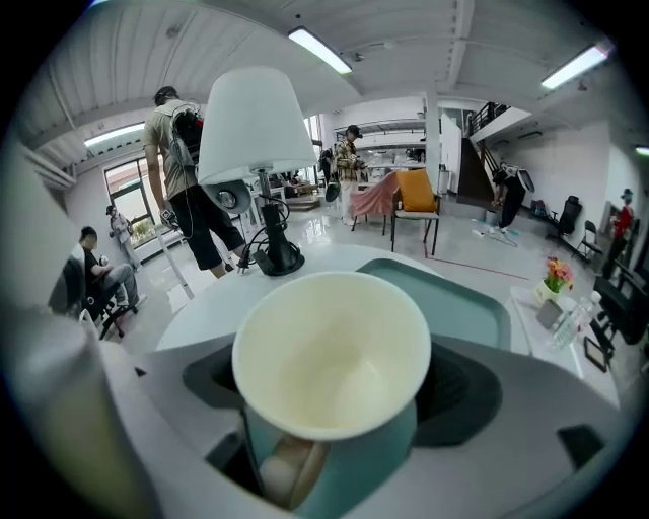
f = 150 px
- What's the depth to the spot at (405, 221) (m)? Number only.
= 2.51
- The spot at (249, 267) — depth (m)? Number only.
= 0.34
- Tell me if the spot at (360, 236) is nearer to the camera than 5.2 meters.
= Yes.
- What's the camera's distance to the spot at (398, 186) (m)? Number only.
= 1.64
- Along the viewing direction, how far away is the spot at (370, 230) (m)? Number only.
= 2.27
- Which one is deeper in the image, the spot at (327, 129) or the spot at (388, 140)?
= spot at (327, 129)
